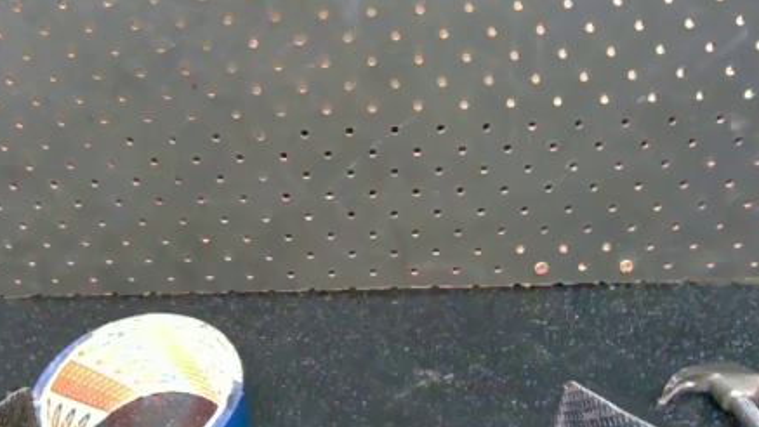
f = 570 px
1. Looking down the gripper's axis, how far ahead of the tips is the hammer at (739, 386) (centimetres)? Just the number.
12.7
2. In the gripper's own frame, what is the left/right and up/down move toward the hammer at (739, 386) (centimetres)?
right by 20.5, down by 12.1
